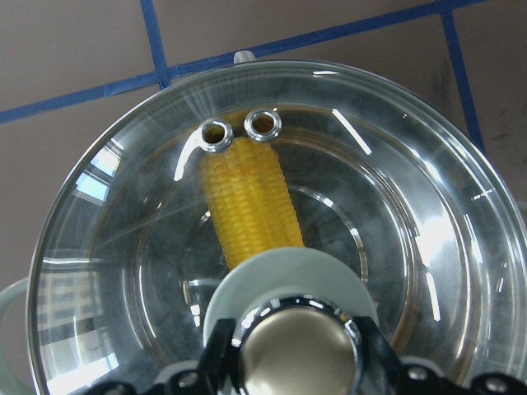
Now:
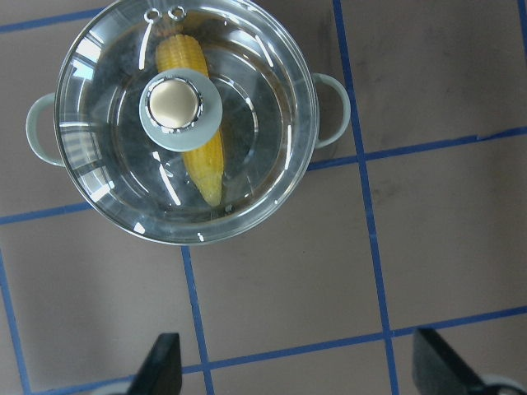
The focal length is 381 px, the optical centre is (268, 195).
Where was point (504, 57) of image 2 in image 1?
out of view
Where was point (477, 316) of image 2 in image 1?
out of view
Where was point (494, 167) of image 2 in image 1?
out of view
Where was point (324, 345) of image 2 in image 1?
out of view
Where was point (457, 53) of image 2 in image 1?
out of view
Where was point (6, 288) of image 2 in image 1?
out of view
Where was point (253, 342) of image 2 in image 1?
out of view
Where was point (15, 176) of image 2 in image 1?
out of view
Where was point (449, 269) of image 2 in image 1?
out of view
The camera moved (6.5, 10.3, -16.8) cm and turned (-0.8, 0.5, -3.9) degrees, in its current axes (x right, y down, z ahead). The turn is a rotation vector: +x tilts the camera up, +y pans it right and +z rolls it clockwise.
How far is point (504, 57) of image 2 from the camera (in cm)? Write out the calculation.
In image 1: out of view, so can't triangulate
Estimated depth ≈ 48.4 cm
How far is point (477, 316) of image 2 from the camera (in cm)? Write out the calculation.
In image 1: out of view, so can't triangulate
Estimated depth ≈ 49.0 cm
